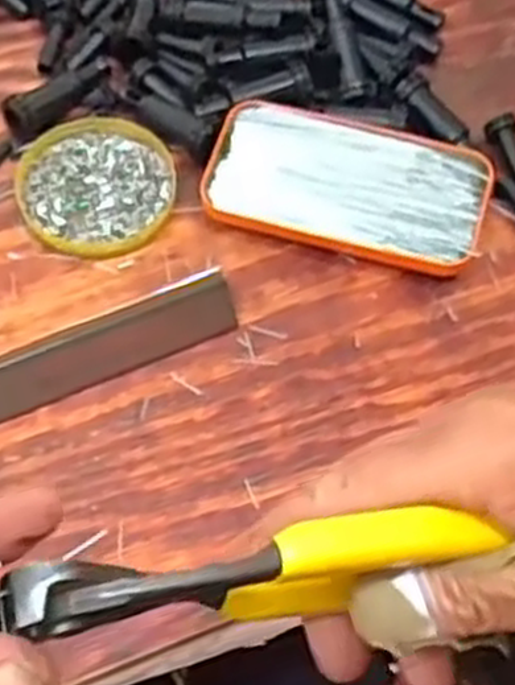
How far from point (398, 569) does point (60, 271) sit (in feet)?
1.055

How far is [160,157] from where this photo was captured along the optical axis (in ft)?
1.827

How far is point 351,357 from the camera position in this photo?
0.505 m

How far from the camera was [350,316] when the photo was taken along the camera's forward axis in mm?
518

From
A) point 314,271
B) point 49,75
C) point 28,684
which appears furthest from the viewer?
point 49,75

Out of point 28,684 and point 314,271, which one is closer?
point 28,684

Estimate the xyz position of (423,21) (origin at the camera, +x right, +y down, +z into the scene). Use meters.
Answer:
(0.097, -0.188, 0.615)

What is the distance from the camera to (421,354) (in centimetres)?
50.7

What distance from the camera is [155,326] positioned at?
0.500 metres

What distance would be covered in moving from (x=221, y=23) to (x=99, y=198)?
13.2 centimetres

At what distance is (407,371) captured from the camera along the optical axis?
0.501 metres

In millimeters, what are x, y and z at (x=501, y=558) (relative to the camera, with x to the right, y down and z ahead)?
(59, 53, 240)

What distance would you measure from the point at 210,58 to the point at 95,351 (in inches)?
7.54

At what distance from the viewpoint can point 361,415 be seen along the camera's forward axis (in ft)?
1.603

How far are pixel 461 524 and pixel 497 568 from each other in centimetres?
1.4

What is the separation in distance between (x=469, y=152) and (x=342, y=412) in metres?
0.165

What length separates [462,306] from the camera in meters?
0.523

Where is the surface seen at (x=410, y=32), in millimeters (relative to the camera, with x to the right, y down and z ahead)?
(88, -179, 604)

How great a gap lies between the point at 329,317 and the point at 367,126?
0.371 ft

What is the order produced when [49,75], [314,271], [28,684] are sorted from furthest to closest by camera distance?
[49,75] → [314,271] → [28,684]

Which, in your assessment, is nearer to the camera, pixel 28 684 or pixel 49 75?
pixel 28 684

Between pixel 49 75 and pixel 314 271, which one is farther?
pixel 49 75

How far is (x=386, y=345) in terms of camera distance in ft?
1.667
